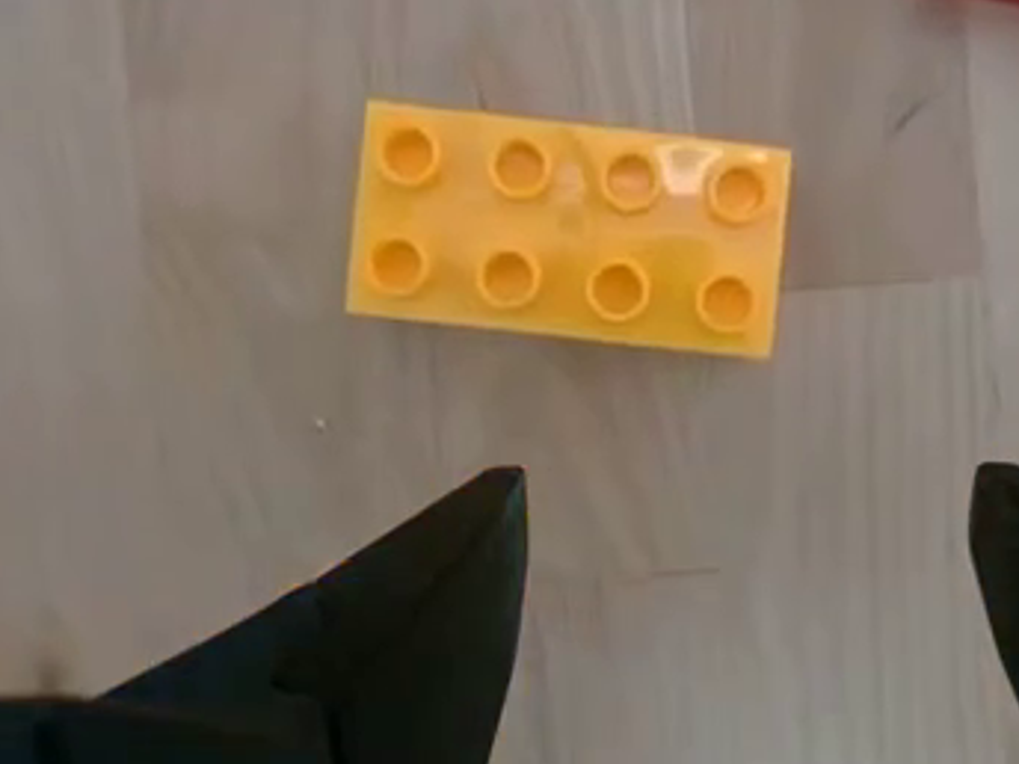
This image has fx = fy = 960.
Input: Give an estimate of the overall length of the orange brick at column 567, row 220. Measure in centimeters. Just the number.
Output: 6.2
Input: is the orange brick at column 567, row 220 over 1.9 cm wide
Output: Yep
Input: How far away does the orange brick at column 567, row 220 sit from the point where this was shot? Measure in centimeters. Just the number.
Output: 13.7
